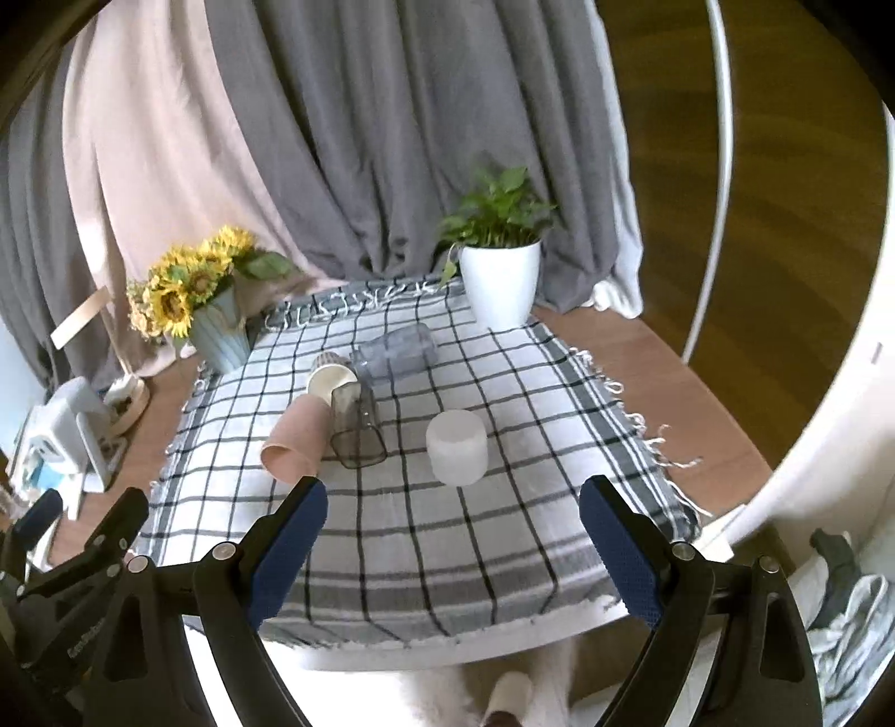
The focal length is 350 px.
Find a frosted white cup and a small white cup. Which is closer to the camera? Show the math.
Frosted white cup: pixel (455, 435), depth ≈ 34.4 cm
Small white cup: pixel (330, 372), depth ≈ 44.5 cm
Depths: 34.4 < 44.5
Closer to the camera: frosted white cup
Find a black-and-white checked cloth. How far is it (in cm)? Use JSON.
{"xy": [411, 558], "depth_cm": 30.7}
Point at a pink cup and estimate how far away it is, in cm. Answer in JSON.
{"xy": [296, 428], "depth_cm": 37.4}
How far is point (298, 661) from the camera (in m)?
0.271
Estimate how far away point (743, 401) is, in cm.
36.1
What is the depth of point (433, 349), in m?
0.502
